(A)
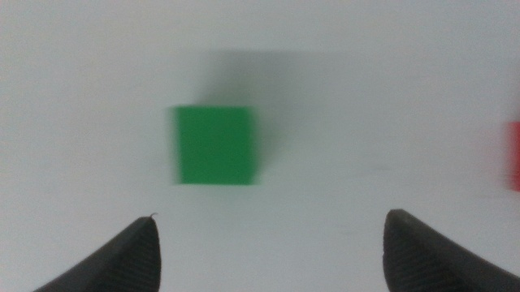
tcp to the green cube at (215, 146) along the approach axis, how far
11.1 cm from the fingertips.
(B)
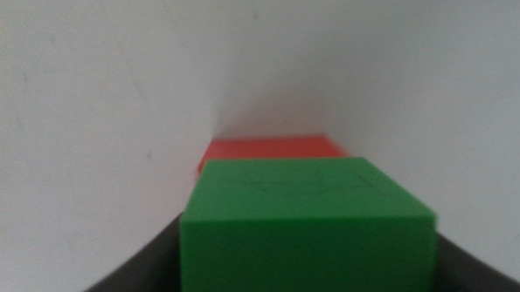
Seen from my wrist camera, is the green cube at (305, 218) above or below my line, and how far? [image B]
Around 2.4 cm up, I think.
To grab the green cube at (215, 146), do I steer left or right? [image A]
Left for the green cube at (215, 146).
